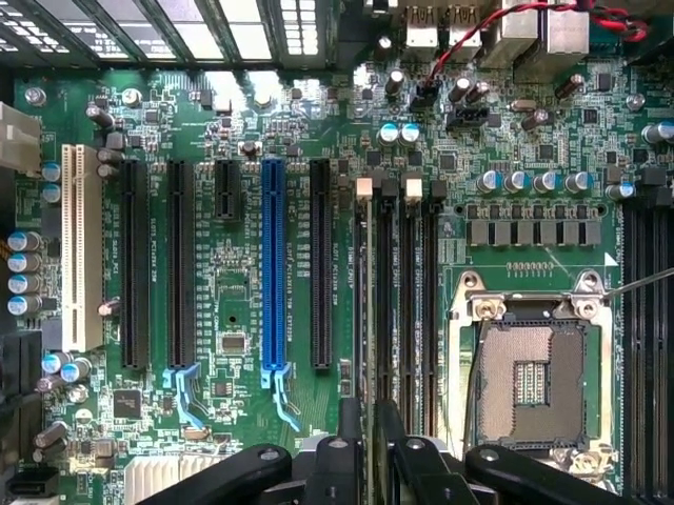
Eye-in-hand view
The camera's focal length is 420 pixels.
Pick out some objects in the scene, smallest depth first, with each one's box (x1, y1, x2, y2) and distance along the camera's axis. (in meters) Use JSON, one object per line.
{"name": "white expansion slot", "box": [61, 144, 103, 351], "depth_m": 0.170}
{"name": "black expansion slot", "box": [375, 179, 398, 400], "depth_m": 0.170}
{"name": "black expansion slot", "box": [421, 181, 448, 437], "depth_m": 0.170}
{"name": "blue expansion slot", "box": [261, 159, 299, 431], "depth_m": 0.176}
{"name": "black expansion slot", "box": [166, 161, 195, 369], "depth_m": 0.177}
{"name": "black expansion slot", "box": [214, 160, 242, 222], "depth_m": 0.177}
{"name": "black expansion slot", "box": [119, 161, 150, 370], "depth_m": 0.180}
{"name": "black expansion slot", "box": [310, 159, 333, 370], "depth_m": 0.182}
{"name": "black expansion slot", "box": [398, 200, 418, 433], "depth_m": 0.182}
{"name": "green motherboard", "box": [16, 58, 672, 505], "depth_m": 0.184}
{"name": "black expansion slot", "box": [622, 199, 674, 503], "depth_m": 0.188}

